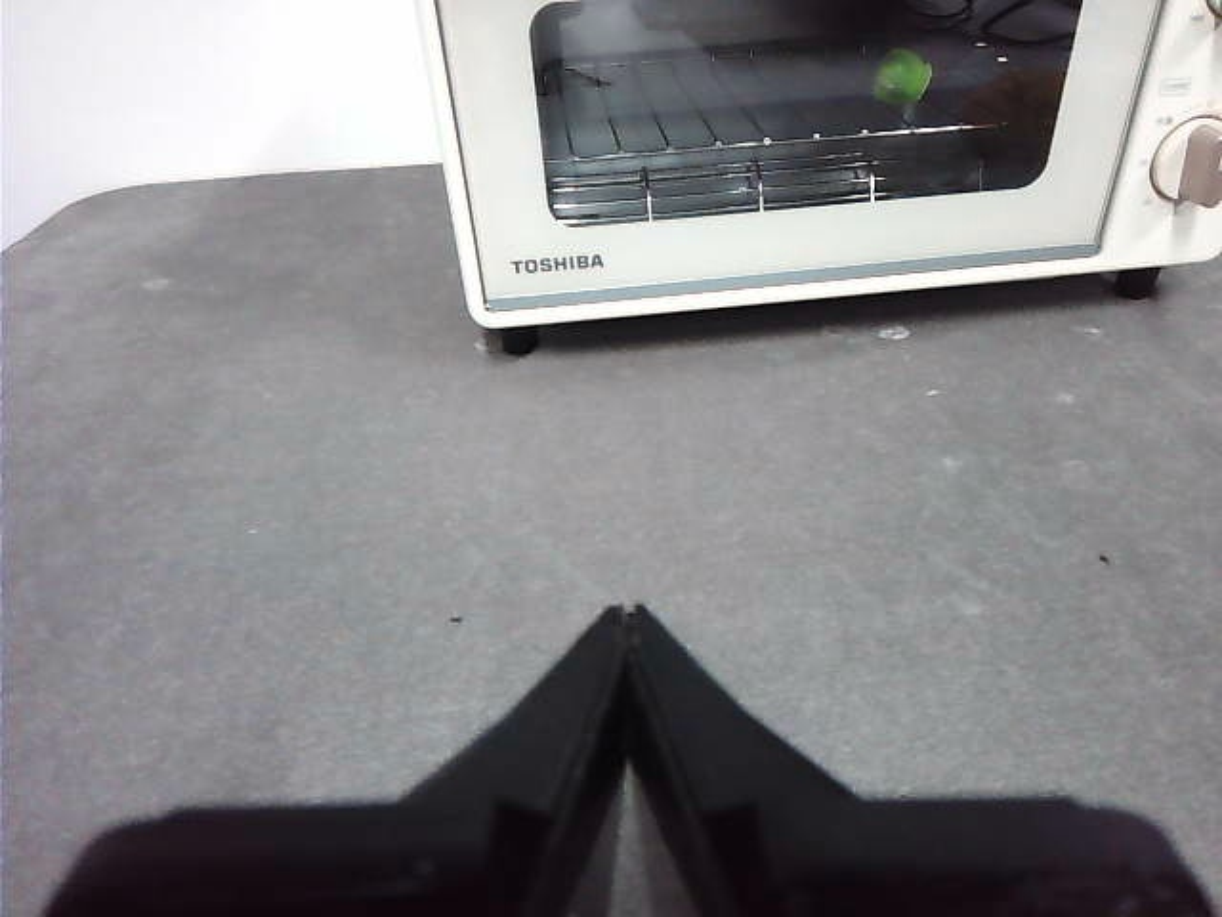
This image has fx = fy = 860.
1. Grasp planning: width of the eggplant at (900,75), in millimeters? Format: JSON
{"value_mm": 23}
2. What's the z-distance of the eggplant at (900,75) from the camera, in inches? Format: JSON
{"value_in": 14.4}
